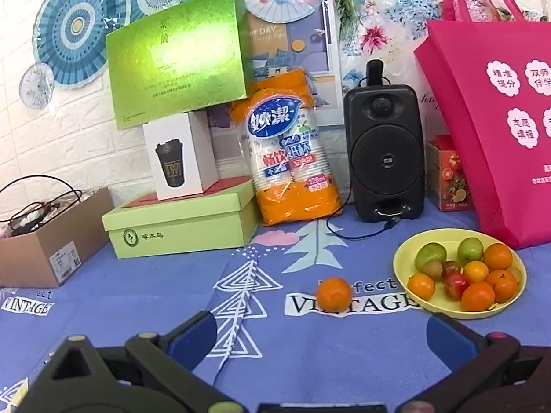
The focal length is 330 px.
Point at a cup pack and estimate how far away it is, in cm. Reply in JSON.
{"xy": [286, 156], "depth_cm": 56.8}
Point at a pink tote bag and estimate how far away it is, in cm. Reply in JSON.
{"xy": [515, 129], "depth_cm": 44.7}
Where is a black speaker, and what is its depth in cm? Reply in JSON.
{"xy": [385, 151], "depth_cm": 51.6}
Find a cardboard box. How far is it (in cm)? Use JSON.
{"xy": [45, 244], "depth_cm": 45.1}
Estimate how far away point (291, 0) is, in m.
0.51
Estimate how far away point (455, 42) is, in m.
0.46
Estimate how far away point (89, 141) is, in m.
0.61
